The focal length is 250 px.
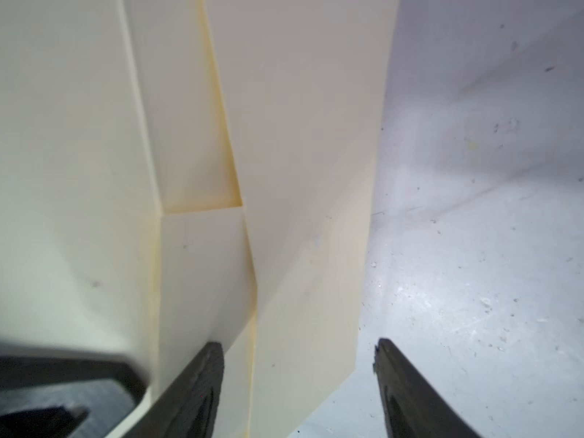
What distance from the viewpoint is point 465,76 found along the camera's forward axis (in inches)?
4.97

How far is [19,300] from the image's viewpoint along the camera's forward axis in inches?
2.70

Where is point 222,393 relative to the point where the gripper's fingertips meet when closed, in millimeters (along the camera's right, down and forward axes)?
(-32, 21, 10)

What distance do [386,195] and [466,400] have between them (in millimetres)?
140

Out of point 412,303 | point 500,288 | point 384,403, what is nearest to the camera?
point 384,403

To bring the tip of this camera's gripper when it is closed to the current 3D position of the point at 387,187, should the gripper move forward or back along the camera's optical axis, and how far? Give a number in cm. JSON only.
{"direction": "forward", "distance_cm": 7.0}

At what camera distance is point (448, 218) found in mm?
147

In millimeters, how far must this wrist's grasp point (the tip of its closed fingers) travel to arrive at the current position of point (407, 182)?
118

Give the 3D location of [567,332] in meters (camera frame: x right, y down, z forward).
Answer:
(0.142, 0.054, 0.125)

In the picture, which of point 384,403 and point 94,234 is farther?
point 384,403

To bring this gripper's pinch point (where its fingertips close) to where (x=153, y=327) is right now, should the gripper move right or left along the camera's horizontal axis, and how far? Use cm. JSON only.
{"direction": "left", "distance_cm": 4.6}

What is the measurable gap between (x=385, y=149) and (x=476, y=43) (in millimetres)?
64

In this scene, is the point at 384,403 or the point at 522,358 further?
the point at 522,358

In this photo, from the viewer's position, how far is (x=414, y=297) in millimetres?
172

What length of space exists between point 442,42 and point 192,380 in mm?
182

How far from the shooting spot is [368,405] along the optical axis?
22.3 cm

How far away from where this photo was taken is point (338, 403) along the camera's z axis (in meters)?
0.247

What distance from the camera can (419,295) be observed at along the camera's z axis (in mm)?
170

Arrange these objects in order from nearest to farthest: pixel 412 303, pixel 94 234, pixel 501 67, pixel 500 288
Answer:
1. pixel 94 234
2. pixel 501 67
3. pixel 500 288
4. pixel 412 303

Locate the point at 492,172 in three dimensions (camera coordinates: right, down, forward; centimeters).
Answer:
(10.7, -2.3, 12.9)

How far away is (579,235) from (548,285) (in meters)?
0.027

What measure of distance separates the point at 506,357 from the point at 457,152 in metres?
0.117

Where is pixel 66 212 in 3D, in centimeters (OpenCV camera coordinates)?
(-5.5, -0.2, 6.1)

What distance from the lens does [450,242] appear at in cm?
15.0

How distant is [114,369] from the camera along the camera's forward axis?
0.256 feet

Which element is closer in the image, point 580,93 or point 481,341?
point 580,93
